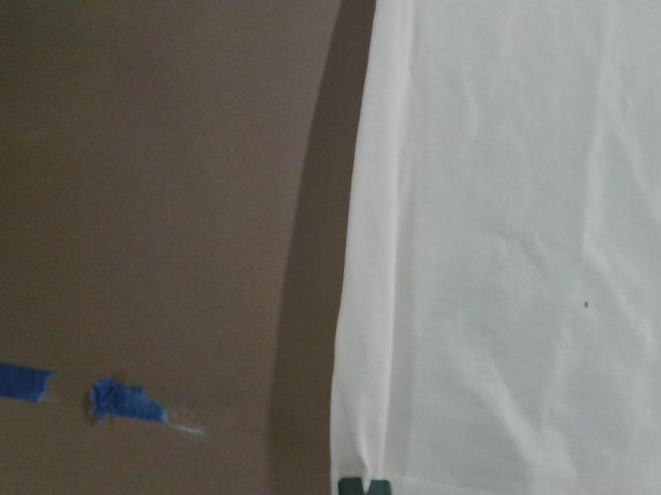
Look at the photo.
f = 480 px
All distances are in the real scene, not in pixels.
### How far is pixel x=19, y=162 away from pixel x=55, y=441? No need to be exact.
Approx. 0.09 m.

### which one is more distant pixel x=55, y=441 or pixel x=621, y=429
Pixel x=621, y=429.

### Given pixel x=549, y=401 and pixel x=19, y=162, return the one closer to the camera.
Pixel x=19, y=162.

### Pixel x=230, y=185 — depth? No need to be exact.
Approx. 0.18 m.

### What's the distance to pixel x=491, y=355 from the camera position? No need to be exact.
Approx. 0.20 m.

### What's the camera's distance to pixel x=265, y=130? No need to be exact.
Approx. 0.18 m.

